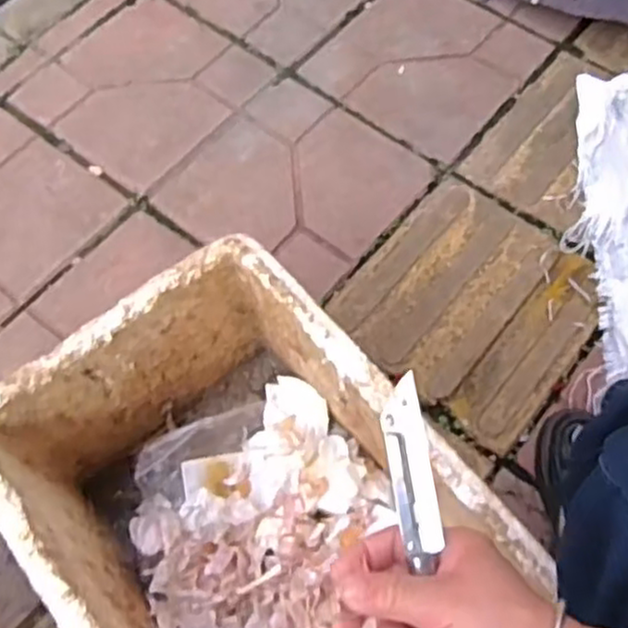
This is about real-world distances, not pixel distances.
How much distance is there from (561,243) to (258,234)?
0.410 meters

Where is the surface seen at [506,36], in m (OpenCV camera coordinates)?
(0.305, -0.438, 1.106)

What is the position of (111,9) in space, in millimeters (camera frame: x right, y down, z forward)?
(-317, -484, 1189)

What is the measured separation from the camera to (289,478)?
0.747 metres

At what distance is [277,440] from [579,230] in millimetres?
479

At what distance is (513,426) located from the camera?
83.8 centimetres

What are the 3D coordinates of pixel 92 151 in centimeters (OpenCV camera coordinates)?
(-31.3, -23.3, 107.5)

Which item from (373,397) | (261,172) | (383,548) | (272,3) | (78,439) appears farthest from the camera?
(272,3)

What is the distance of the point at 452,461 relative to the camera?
0.581 meters

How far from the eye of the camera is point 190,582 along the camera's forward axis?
0.712 meters

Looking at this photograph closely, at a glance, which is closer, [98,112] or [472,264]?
[472,264]

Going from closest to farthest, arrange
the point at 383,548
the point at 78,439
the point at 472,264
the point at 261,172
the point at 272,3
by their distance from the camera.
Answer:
the point at 383,548 < the point at 78,439 < the point at 472,264 < the point at 261,172 < the point at 272,3

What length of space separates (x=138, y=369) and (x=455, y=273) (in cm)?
42.1

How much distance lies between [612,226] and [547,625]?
0.687 meters

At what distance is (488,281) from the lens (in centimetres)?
92.2

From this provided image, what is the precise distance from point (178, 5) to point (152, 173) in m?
0.321

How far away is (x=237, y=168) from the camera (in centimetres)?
105.0

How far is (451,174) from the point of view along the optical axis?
3.308 feet

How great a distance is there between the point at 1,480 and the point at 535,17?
0.985m

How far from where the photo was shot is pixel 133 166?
1.060 meters

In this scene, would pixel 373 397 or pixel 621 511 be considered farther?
pixel 373 397

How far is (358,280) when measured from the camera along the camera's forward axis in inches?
37.26

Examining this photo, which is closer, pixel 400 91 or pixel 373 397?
pixel 373 397
